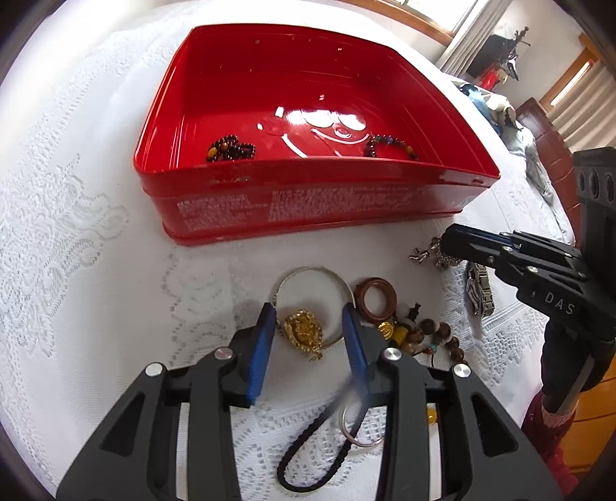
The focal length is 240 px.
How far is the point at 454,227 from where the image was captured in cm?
14.5

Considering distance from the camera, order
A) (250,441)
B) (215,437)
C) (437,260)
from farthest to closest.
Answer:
(437,260) > (250,441) > (215,437)

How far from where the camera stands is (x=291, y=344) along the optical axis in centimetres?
12.7

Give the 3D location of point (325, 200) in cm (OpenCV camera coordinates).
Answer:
(0.8, -2.9, 12.2)

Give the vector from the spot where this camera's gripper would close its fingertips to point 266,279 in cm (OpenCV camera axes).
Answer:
(-2.4, -2.0, 0.6)

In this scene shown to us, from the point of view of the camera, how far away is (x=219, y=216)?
111mm

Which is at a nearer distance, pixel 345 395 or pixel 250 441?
pixel 250 441

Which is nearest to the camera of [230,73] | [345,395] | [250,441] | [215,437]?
[215,437]

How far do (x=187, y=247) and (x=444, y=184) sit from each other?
0.552ft

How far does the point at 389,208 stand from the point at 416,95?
0.594 feet

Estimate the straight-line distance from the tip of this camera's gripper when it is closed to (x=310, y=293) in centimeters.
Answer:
1.6

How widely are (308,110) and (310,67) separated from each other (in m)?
0.094

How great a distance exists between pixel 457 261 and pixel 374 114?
185mm

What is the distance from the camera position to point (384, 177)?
0.371 feet

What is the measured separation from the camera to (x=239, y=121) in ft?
0.587

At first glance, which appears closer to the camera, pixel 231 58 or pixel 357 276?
pixel 357 276

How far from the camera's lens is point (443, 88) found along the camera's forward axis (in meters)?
0.376

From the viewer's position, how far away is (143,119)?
157 mm

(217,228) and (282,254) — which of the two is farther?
(282,254)

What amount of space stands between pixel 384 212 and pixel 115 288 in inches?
7.23

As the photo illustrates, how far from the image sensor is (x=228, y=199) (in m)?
0.100

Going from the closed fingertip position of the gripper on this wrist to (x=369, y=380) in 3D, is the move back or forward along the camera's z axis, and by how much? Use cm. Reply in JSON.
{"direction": "back", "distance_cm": 6.2}

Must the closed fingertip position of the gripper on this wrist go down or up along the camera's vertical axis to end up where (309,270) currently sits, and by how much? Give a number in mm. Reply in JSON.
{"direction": "up", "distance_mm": 25}

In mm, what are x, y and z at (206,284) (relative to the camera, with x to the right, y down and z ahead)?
(-59, 17, 127)

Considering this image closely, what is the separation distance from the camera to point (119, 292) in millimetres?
110

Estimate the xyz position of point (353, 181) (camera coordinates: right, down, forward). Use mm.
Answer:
(22, -36, 111)

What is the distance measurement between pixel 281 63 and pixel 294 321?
0.283 metres
